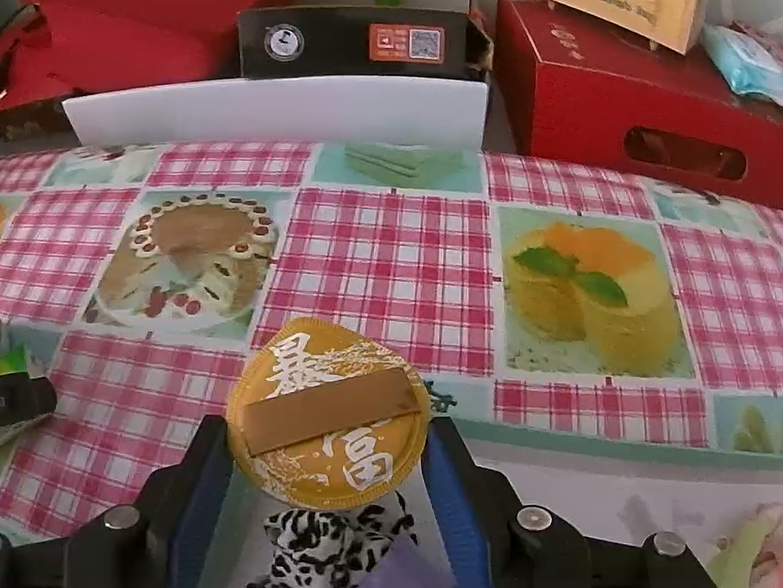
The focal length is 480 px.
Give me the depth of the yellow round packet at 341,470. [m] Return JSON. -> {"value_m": 0.105}
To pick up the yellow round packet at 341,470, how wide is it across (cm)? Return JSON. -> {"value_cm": 4.9}
